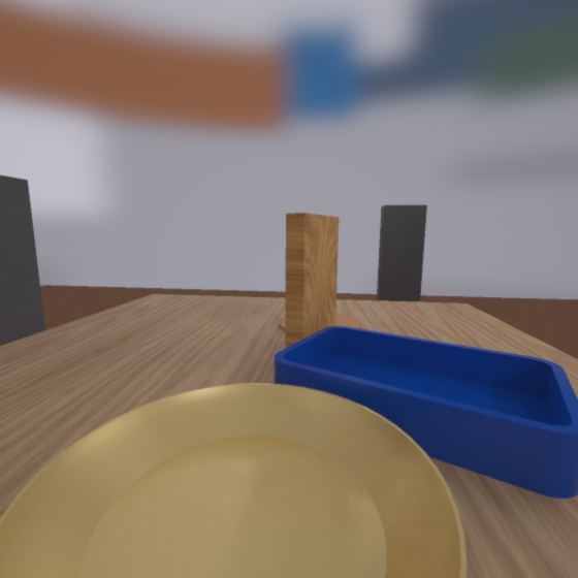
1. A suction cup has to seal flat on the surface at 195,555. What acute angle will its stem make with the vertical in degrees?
0°
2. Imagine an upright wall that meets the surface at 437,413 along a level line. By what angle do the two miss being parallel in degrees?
0°
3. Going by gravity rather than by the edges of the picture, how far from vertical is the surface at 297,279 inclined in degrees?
0°
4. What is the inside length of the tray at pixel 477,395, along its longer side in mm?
142 millimeters
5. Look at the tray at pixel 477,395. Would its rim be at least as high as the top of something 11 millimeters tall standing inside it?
Yes
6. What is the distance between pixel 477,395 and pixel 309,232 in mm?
154 millimeters
